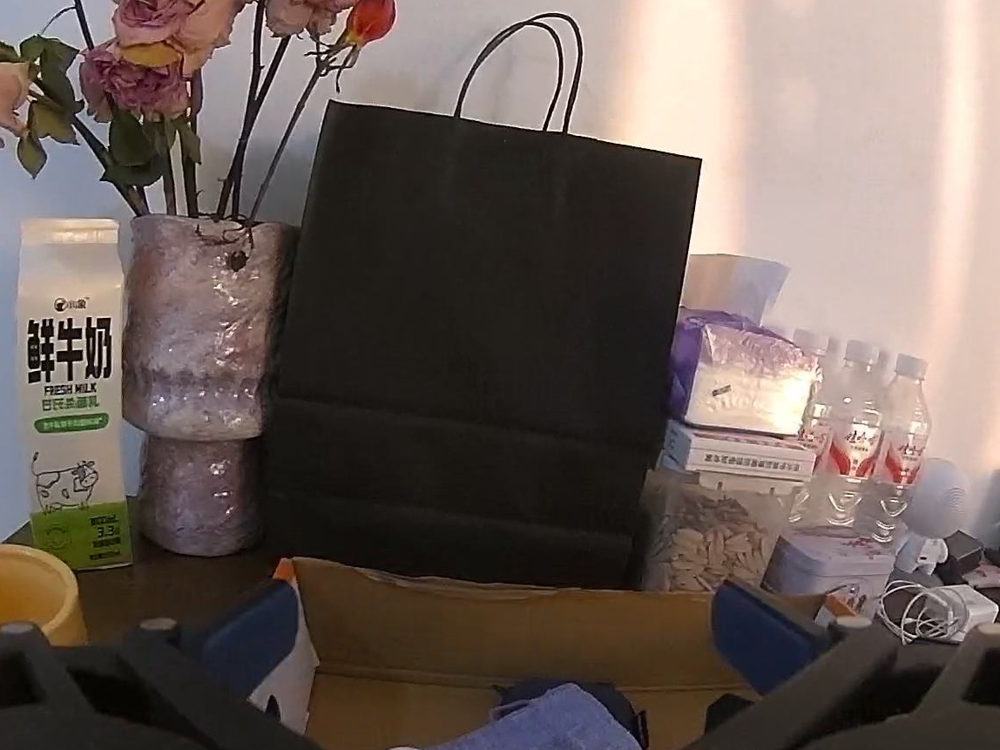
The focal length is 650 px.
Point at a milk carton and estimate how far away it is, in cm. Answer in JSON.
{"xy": [68, 269], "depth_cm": 33.2}
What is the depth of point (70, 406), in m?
0.35
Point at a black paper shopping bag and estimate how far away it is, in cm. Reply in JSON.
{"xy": [469, 383], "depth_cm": 42.5}
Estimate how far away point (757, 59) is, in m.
0.49
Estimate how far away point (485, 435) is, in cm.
43.3
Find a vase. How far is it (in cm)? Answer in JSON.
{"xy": [199, 289], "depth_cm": 38.0}
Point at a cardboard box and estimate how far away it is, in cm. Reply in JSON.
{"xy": [412, 655], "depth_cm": 34.2}
